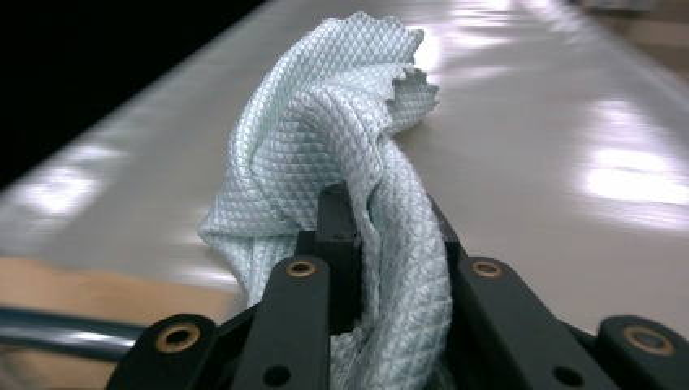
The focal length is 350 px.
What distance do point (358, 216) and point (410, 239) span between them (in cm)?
1.5

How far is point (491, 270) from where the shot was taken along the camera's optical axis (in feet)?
0.234

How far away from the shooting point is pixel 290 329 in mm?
54

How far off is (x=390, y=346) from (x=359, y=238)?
25mm

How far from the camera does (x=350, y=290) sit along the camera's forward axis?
0.078m

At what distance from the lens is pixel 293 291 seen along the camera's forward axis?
0.063 meters

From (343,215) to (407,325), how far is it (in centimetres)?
3.1

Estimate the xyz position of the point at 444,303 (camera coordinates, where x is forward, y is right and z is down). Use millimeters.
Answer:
(69, 20, 21)

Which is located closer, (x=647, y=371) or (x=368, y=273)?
(x=647, y=371)

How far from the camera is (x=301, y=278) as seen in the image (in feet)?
0.219

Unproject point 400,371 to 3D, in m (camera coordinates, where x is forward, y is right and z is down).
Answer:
(0.064, 0.010, 0.032)

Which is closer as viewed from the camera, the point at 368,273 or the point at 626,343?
the point at 626,343

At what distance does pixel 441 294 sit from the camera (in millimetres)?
69

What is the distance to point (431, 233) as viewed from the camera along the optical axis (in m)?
0.074

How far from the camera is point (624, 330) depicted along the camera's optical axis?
0.056 metres

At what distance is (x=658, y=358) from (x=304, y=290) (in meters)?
0.055
